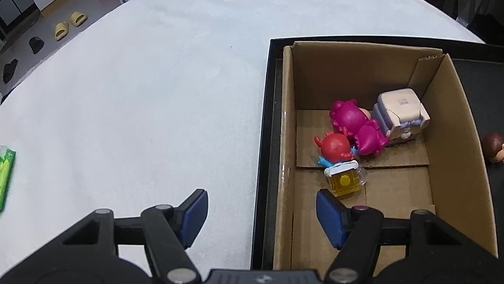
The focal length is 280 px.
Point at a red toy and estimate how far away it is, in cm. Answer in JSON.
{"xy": [335, 147], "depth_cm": 23.7}
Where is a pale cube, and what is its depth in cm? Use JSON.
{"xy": [402, 113], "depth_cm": 22.9}
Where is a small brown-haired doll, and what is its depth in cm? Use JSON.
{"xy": [496, 147], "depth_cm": 21.5}
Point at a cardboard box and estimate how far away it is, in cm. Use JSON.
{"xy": [452, 119], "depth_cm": 19.8}
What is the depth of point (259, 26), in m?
0.407
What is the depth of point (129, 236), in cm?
8.6
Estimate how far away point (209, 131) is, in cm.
31.6
